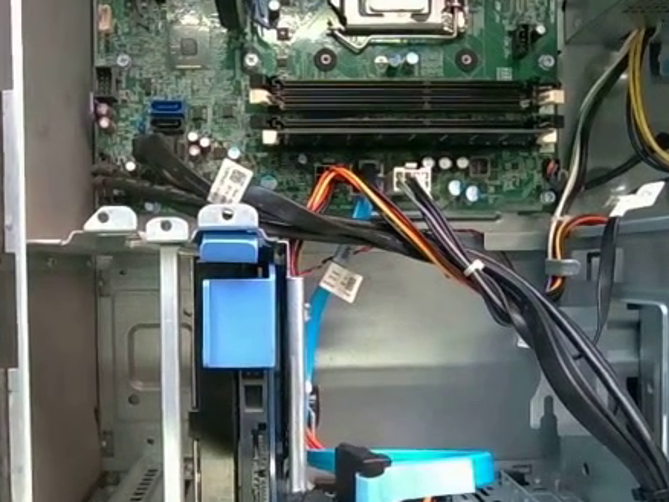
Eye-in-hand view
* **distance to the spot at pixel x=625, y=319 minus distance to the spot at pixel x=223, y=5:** 7.4 centimetres
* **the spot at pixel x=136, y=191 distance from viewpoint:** 26.0 centimetres
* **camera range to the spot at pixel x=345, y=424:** 33.5 centimetres
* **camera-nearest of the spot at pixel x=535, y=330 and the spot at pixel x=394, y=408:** the spot at pixel x=535, y=330
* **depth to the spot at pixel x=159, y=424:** 31.9 centimetres
